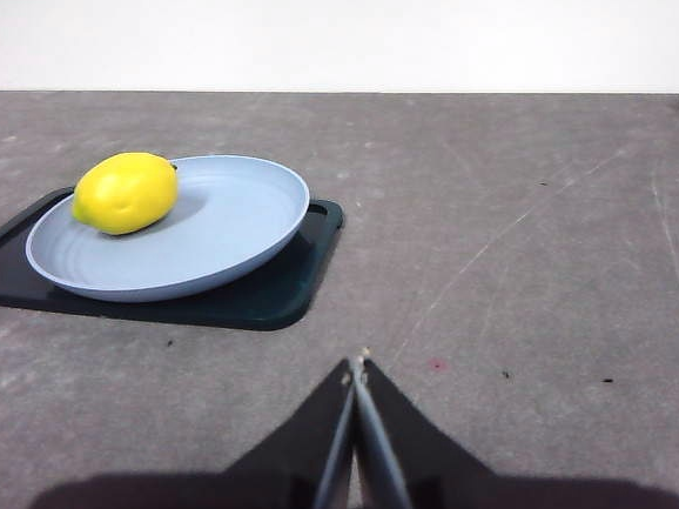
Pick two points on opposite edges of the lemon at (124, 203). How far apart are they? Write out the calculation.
Actual size ≈ 6.1 cm
Edges: (124, 153), (124, 233)
Size in the image = 233 - 153 = 80 px
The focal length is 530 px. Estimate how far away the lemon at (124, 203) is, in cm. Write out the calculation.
Distance = focal length * actual size / size in the image = 530 * 6.1 / 80 = 40.4 cm
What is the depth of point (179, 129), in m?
0.633
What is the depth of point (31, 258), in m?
0.350
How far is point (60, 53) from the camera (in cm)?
76.4
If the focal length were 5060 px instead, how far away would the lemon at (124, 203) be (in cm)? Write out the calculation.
Distance = focal length * actual size / size in the image = 5060 * 6.1 / 80 = 385.8 cm
